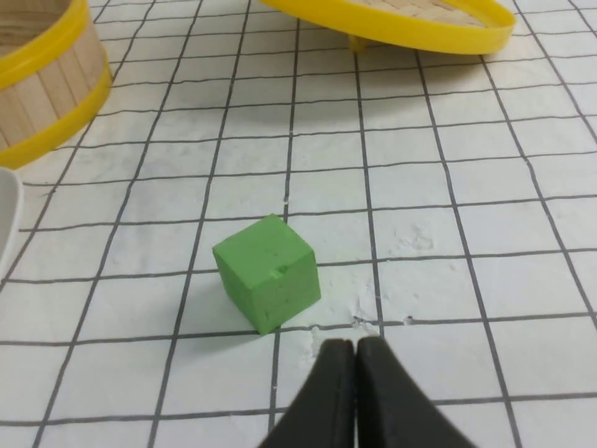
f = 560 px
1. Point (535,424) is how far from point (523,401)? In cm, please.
1.0 cm
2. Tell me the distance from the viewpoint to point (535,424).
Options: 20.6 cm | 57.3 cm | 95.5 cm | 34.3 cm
20.6 cm
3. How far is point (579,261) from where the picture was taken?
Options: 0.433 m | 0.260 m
0.260 m
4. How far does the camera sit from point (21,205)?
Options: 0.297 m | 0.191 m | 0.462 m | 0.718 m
0.297 m
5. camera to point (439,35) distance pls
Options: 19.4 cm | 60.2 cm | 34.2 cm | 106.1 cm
34.2 cm
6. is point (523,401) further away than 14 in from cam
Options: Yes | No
No
